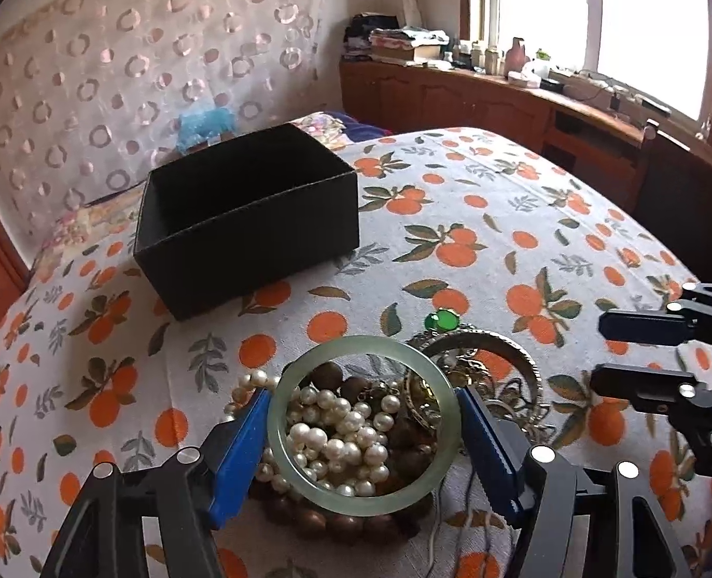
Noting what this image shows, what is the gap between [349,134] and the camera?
119.2 centimetres

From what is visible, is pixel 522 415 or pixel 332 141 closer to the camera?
pixel 522 415

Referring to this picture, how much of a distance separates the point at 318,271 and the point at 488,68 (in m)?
1.719

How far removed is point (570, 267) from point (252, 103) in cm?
208.4

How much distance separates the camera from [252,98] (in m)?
1.694

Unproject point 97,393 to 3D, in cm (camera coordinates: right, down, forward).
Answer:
(-16.0, 6.0, 14.0)

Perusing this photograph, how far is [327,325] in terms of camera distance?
0.170 metres

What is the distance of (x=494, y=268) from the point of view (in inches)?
7.67

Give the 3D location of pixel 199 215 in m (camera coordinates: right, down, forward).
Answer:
(-0.133, -0.064, 0.244)

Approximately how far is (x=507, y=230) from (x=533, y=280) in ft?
0.177

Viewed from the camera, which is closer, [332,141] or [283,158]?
[283,158]

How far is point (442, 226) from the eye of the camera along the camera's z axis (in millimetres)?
226

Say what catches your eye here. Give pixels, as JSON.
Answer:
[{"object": "pale green bangle", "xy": [362, 424]}]

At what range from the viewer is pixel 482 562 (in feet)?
0.274

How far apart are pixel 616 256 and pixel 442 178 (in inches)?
6.87

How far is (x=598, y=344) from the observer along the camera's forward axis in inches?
5.87

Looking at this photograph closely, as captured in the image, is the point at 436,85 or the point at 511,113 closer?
the point at 511,113

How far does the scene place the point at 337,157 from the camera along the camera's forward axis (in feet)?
0.599
